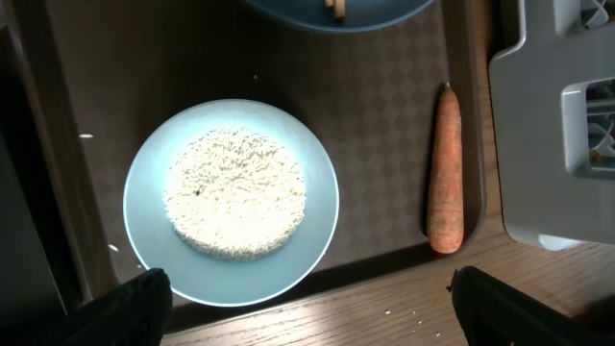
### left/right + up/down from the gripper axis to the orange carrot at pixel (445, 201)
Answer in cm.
10.3 right; 5.1 down

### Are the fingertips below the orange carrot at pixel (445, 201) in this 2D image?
Yep.

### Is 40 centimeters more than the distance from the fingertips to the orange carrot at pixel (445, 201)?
Yep.

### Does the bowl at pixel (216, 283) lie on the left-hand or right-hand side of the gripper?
left

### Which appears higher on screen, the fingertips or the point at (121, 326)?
The fingertips.

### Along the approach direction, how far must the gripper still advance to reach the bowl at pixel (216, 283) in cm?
7.2

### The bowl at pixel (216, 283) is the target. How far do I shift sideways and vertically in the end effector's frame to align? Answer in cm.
5.7 left; 7.3 down

